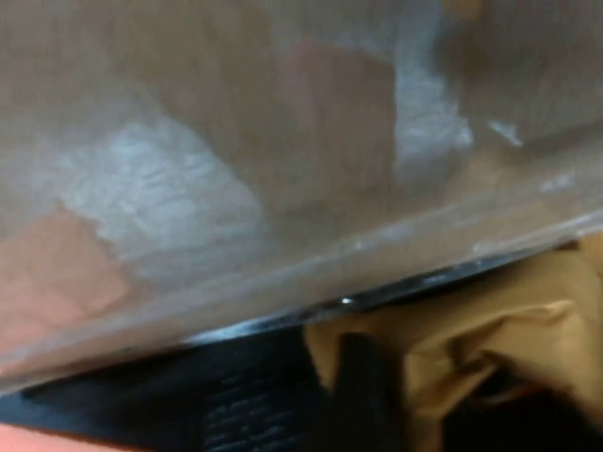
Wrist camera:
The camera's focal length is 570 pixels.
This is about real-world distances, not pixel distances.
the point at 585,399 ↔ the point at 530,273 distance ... 3.1 cm
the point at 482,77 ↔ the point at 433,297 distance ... 5.3 cm
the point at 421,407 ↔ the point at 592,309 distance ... 4.6 cm
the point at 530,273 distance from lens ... 13.5 cm
